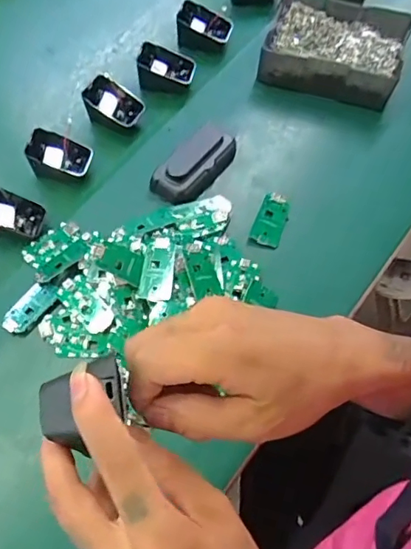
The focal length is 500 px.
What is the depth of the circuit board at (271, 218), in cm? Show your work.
Opposite edges: (280, 195), (261, 247)
True size ≈ 5.8 cm
Size in pixels = √((280 - 261)² + (247 - 195)²) = 55 px
Distance from the camera = focal length × true size / size in pixels = 500 × 5.8 / 55 = 52.7 cm
